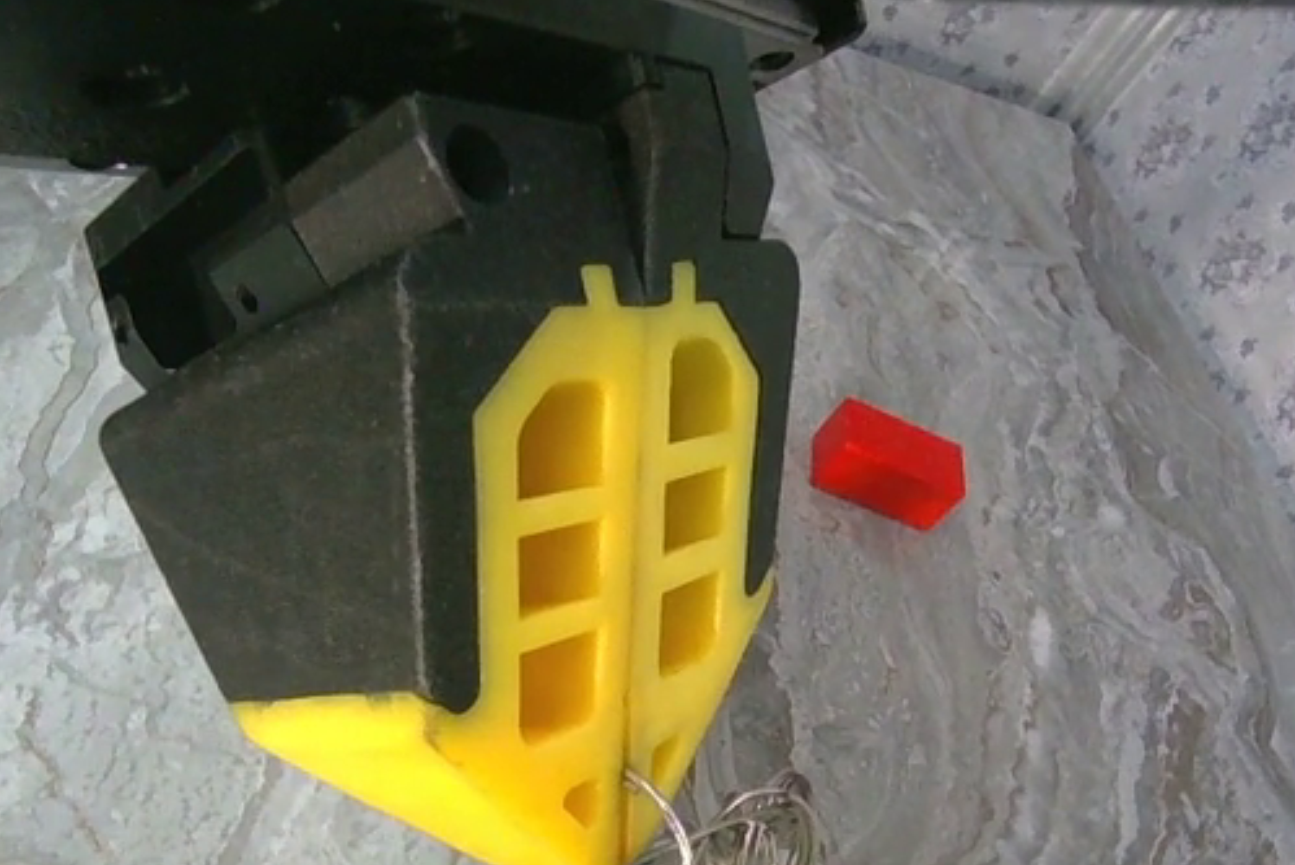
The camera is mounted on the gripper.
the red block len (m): 0.067
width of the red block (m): 0.039
